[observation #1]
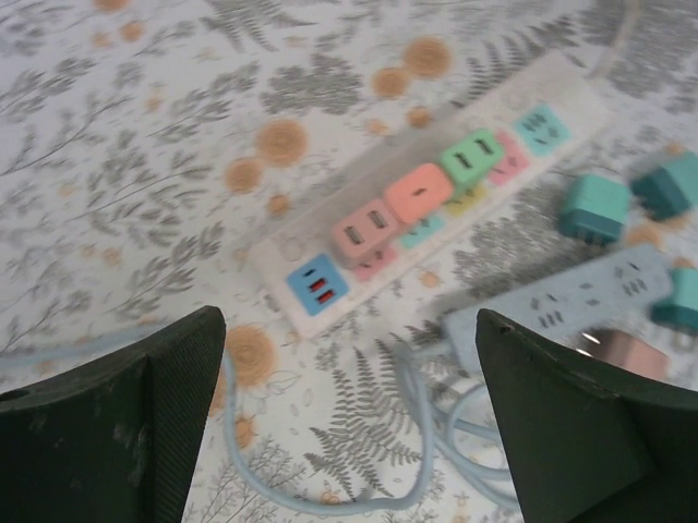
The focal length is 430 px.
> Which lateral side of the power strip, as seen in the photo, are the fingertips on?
left
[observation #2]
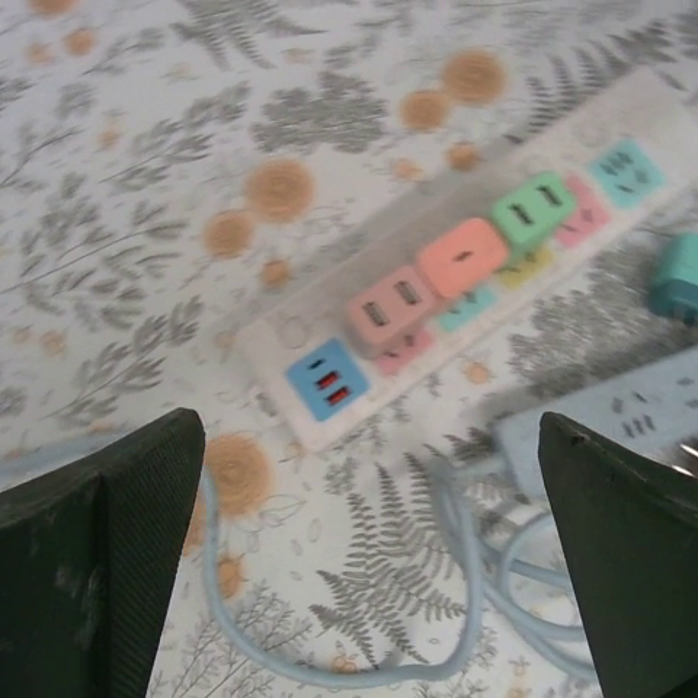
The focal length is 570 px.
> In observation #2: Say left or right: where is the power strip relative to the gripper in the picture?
right
